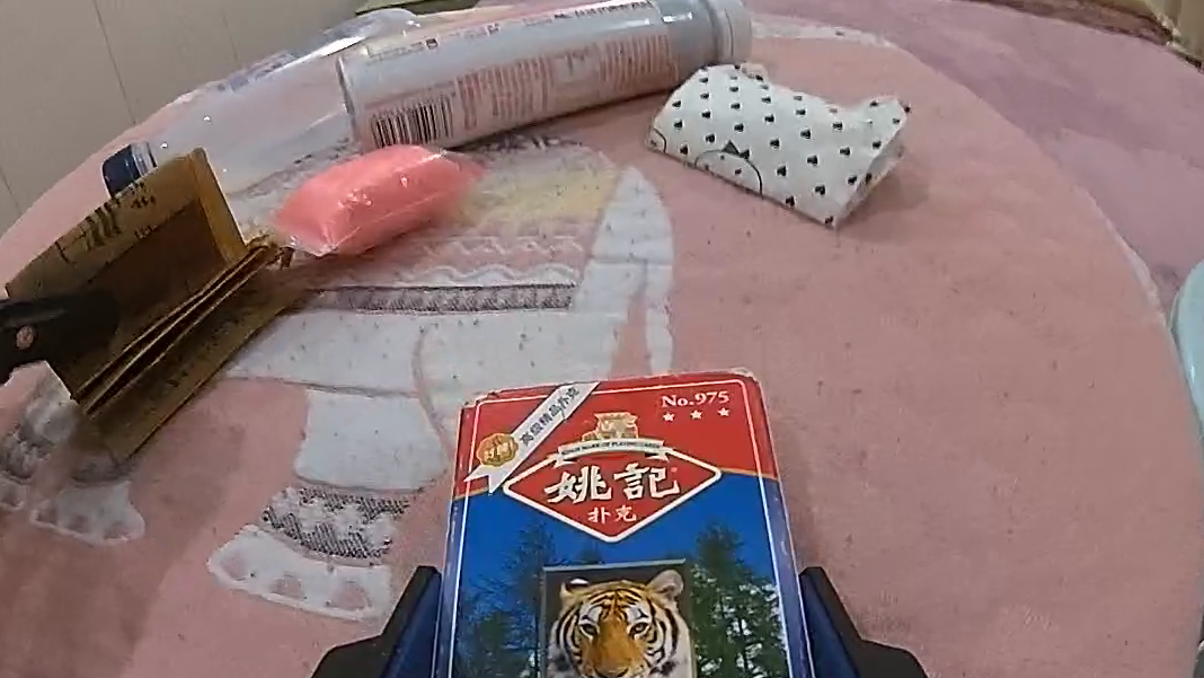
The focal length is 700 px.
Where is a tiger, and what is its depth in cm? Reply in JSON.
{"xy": [617, 643], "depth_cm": 10.3}
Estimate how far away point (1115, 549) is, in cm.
12.1
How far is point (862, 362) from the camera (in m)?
0.162
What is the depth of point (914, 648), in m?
0.114
